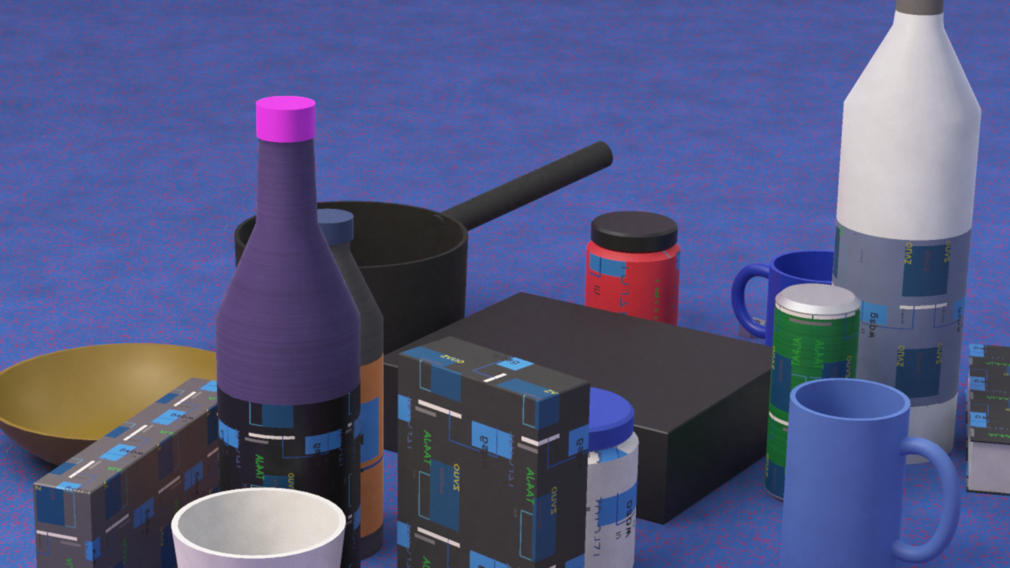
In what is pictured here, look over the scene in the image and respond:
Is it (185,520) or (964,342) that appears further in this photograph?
(964,342)

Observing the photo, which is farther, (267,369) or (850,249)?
(850,249)

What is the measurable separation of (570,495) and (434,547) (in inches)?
3.40

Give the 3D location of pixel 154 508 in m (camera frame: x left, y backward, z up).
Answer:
(0.198, -1.296, -0.126)

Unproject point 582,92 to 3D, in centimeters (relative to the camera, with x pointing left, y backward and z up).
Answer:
(-8.5, -253.0, 21.0)

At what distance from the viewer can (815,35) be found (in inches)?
112.04

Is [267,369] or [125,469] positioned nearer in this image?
[267,369]

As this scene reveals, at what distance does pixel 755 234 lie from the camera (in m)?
2.02

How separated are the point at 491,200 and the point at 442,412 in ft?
1.93

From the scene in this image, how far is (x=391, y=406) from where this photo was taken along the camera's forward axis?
4.975 ft

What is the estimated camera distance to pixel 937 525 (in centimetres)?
142.8

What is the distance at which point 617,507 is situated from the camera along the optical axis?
4.316 feet

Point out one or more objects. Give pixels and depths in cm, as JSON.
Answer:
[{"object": "box", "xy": [131, 486], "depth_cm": 126.7}, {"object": "bottle", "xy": [290, 338], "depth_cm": 117.7}]

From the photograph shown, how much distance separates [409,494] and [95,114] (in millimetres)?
1278

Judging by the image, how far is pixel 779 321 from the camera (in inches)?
56.12

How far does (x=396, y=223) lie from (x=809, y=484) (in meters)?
0.54

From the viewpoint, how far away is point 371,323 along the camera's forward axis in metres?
1.33

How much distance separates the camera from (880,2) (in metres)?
3.06
